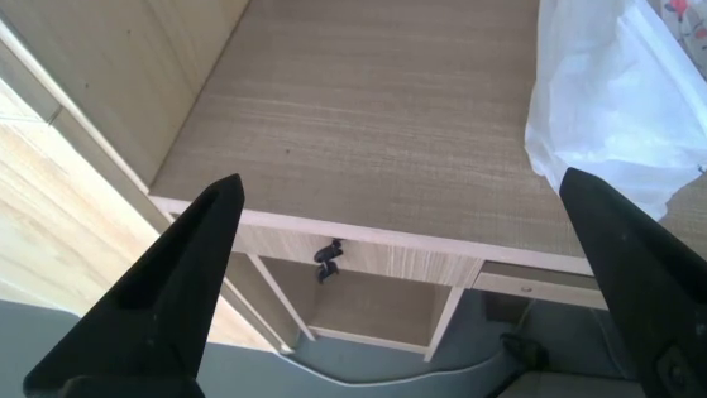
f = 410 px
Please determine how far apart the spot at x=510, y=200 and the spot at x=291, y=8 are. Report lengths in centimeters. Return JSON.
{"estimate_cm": 36.9}

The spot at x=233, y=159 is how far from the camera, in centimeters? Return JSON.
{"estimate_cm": 40.7}

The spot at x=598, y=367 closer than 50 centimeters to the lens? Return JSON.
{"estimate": false}

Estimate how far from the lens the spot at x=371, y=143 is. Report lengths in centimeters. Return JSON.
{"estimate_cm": 40.8}

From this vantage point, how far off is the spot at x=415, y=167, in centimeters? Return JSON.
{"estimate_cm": 39.0}

